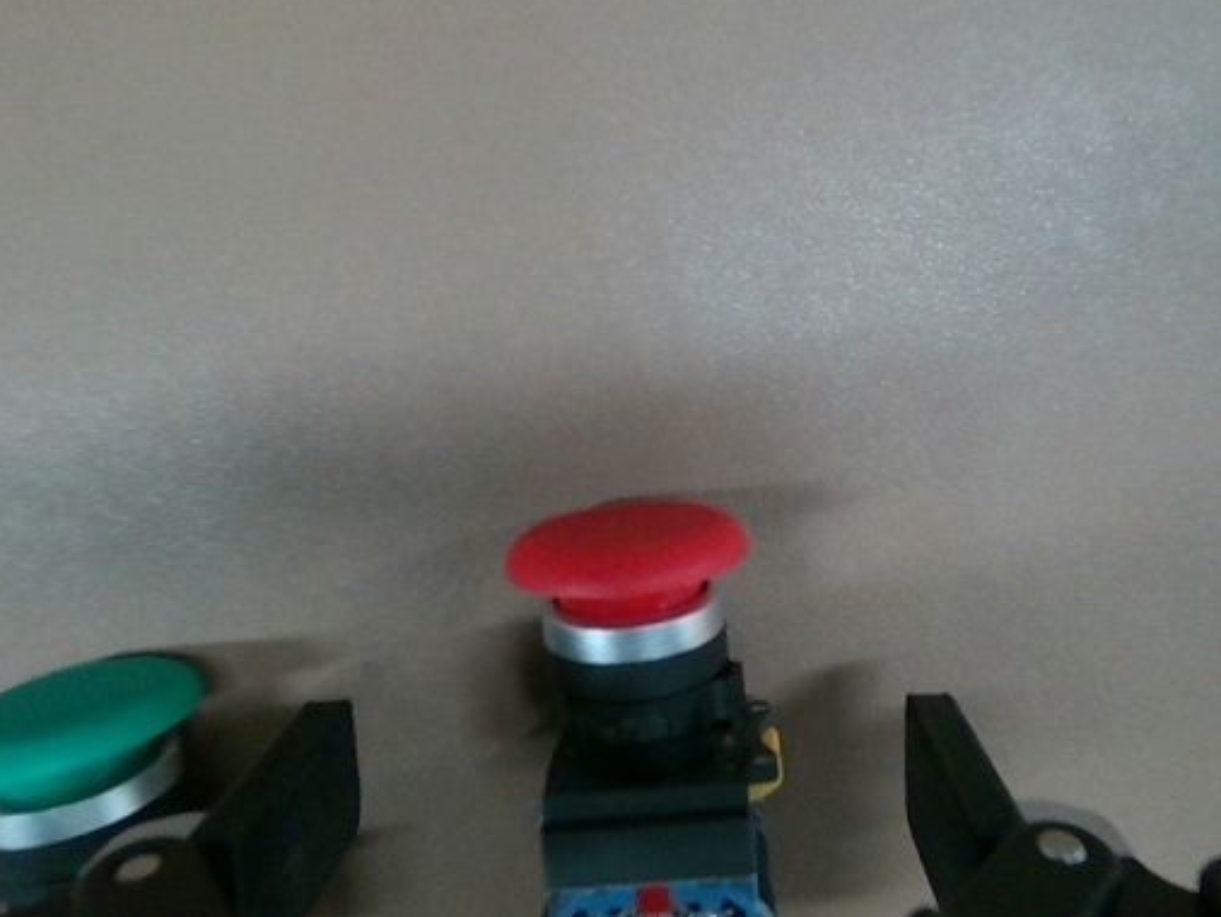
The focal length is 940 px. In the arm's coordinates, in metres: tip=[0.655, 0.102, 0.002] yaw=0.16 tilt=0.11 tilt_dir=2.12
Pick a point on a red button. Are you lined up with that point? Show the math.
Red button: at (626, 616)
Where the gripper would land: (632, 715)
Offset right in the picture ~ 0.000 m
Offset up in the picture ~ 0.021 m
Picture right, in the arm's axes = (cos(yaw), sin(yaw)) = (cos(0.16), sin(0.16)) = (0.987, 0.159)
Picture up, in the arm's axes = (-sin(yaw), cos(yaw)) = (-0.159, 0.987)
Move = offset right * picture right + offset up * picture up = 0.000 * (0.987, 0.159) + 0.021 * (-0.159, 0.987) = (-0.003, 0.021) m
Goal = tip + move = (0.655, 0.102) + (-0.003, 0.021) = (0.652, 0.123) m
Distance to move = sqrt((-0.003)**2 + 0.021**2) = 0.021 m
Lined up (within 0.02 m)? 0.021 >= 0.02, so no
